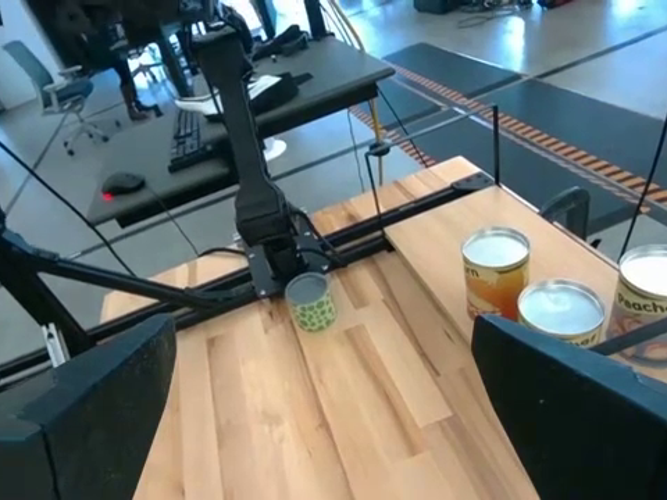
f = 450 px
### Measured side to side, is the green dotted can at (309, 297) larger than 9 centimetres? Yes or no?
no

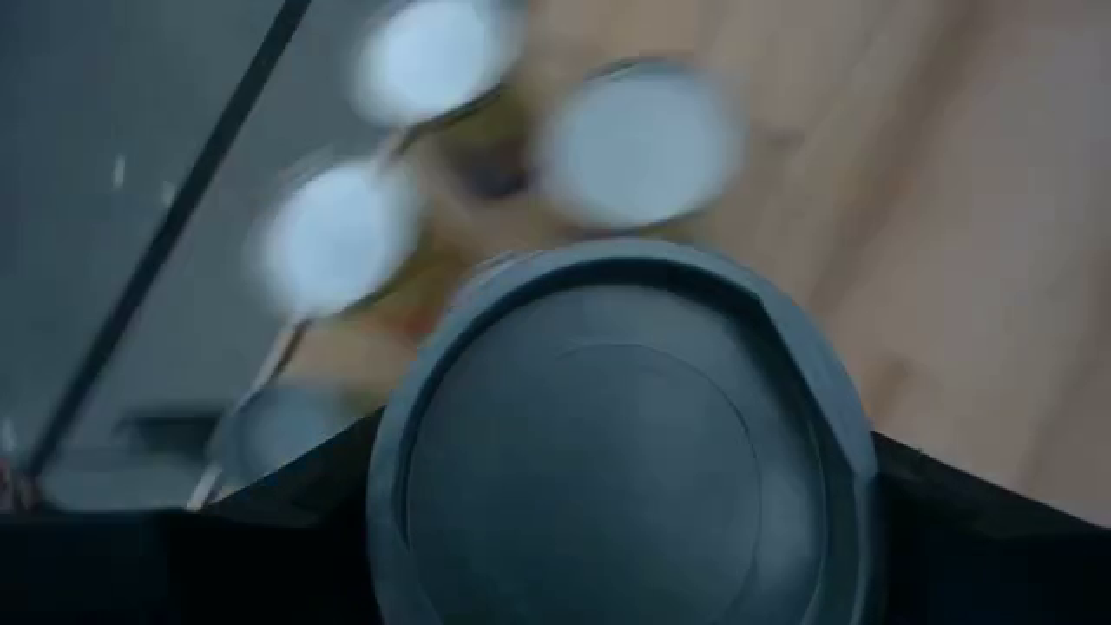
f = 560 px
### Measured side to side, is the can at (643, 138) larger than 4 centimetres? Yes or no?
yes

